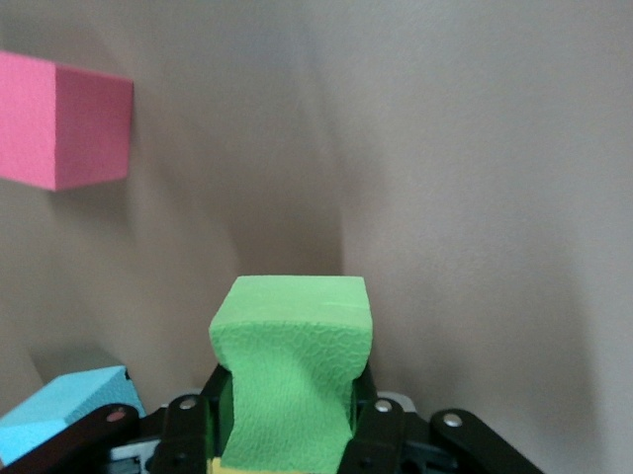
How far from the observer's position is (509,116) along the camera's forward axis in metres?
0.20

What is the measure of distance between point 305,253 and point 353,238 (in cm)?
3.2

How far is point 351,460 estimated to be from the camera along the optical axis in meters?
0.09

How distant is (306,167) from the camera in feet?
0.74

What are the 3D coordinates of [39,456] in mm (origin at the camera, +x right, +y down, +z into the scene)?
(-68, 52, 93)

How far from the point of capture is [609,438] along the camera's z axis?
9.56 inches

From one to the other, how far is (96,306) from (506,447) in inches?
10.78

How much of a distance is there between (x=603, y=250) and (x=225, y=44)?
0.796 ft

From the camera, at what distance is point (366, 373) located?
0.462ft

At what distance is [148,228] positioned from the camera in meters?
0.25

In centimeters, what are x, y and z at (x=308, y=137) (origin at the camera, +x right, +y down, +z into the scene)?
(-0.7, -6.0, 22.1)

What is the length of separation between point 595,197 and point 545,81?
68 millimetres

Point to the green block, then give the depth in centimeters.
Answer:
(291,380), 14.1 centimeters

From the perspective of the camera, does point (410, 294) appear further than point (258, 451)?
Yes

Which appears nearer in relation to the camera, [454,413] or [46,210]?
[454,413]

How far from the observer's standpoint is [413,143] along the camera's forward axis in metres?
0.21

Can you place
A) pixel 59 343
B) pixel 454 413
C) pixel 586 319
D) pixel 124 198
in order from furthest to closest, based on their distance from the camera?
pixel 59 343 > pixel 124 198 > pixel 586 319 > pixel 454 413

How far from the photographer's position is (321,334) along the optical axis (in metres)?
0.14
